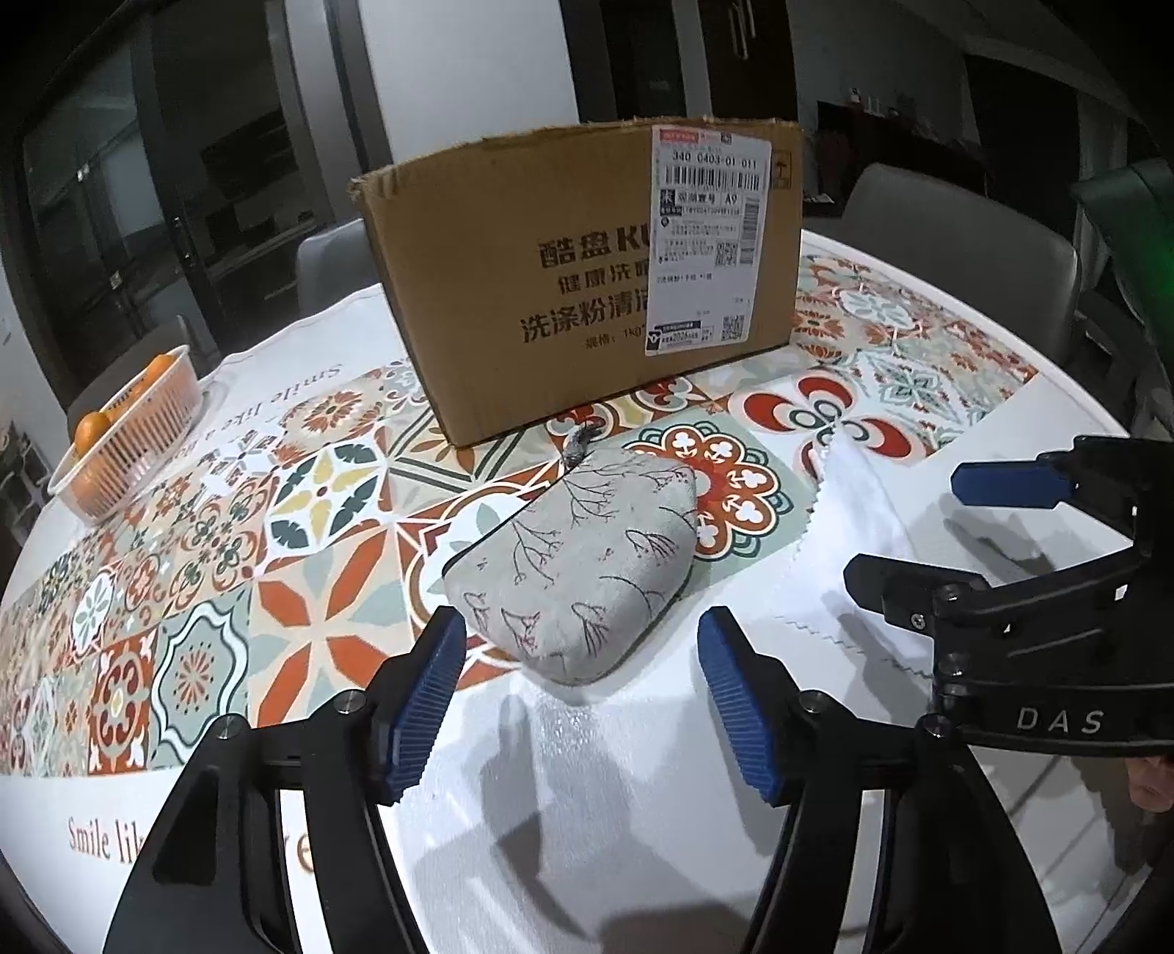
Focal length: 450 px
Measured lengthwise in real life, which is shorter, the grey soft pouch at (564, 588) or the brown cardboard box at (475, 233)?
the grey soft pouch
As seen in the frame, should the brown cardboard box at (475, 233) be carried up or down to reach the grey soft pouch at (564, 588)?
down
